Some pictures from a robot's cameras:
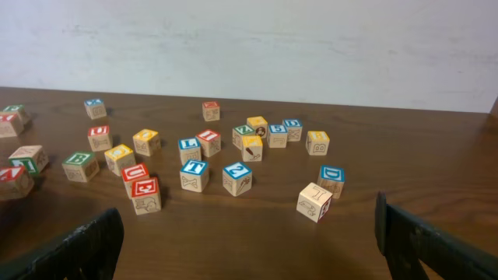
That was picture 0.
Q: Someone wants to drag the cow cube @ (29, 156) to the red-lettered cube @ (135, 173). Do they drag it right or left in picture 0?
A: right
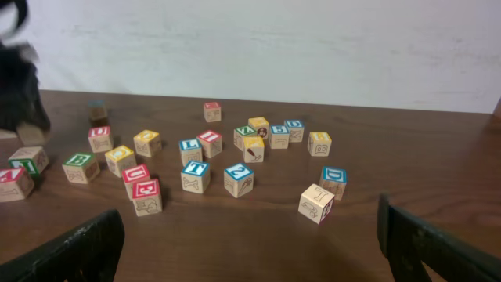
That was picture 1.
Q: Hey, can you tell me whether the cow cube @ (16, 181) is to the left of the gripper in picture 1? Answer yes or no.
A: yes
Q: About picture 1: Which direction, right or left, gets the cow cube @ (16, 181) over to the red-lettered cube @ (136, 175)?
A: right
